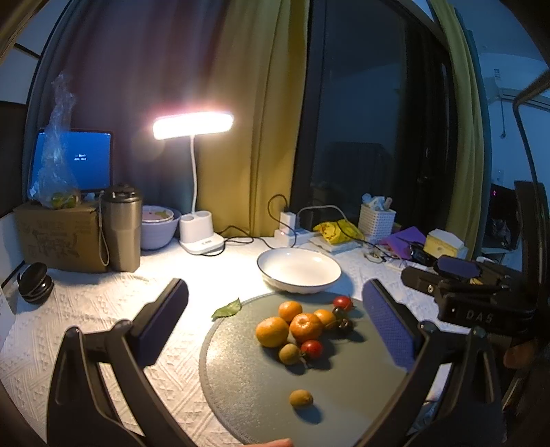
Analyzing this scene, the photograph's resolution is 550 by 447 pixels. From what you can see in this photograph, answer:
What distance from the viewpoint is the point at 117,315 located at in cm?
23.2

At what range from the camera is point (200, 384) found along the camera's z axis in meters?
0.174

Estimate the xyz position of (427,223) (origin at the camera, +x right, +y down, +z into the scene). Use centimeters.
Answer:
(87.1, 0.9, 96.4)

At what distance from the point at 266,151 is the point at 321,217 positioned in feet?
0.861

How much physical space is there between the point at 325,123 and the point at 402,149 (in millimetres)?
588

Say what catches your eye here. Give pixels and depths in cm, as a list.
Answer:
- lone small tan-brown round fruit (301, 398): 15.6 cm
- round grey mat (248, 395): 17.0 cm

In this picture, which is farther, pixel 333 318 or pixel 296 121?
pixel 296 121

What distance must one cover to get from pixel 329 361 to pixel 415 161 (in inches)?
45.66

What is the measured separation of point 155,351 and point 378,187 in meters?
1.033

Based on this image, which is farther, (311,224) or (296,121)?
(311,224)

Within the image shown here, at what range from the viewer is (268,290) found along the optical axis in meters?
0.384

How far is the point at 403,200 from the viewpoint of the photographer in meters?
1.038

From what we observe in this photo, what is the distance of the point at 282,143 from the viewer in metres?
0.535

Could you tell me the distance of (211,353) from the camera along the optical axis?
0.222m

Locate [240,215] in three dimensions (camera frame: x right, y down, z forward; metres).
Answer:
(-0.096, -0.019, 0.597)

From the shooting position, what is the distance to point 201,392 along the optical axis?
0.540 feet

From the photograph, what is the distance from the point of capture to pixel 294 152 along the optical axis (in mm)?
546

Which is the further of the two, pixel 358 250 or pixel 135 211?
pixel 358 250
